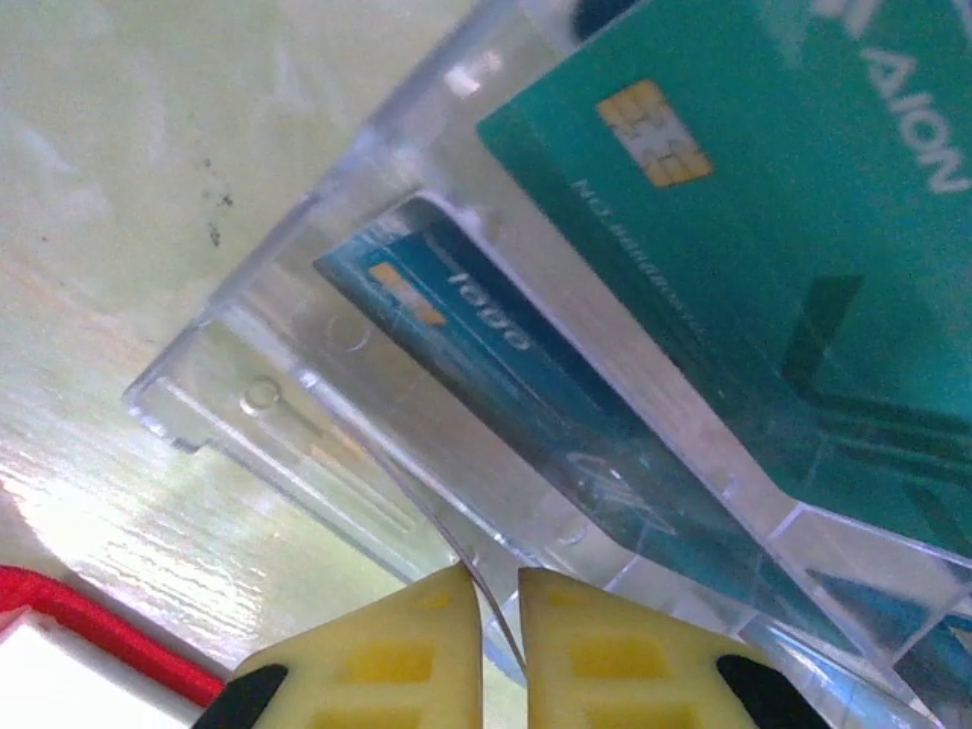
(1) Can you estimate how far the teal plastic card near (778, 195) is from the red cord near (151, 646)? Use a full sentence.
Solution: The actual distance between the red cord near (151, 646) and the teal plastic card near (778, 195) is close to 14.6 centimeters.
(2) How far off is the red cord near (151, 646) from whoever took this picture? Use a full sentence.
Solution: The z-distance from the camera to the red cord near (151, 646) is 12.7 centimeters.
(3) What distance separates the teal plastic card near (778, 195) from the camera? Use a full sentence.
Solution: The range from the camera to the teal plastic card near (778, 195) is 4.7 centimeters.
